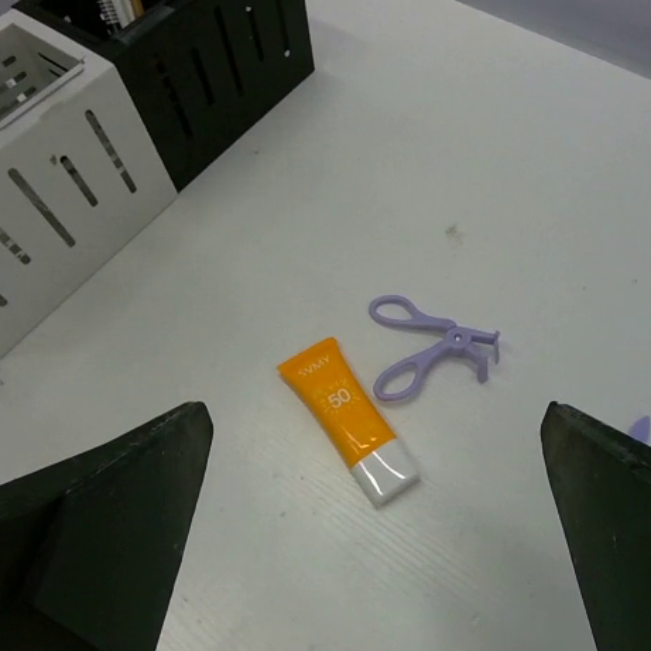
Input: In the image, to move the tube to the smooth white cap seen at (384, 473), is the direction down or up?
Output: Down.
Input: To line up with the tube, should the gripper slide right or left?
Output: Left.
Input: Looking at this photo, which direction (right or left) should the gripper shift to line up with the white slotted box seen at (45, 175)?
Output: Left.
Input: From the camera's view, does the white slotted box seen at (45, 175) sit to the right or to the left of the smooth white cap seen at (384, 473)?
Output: Left.
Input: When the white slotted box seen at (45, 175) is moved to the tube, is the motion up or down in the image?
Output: Down.
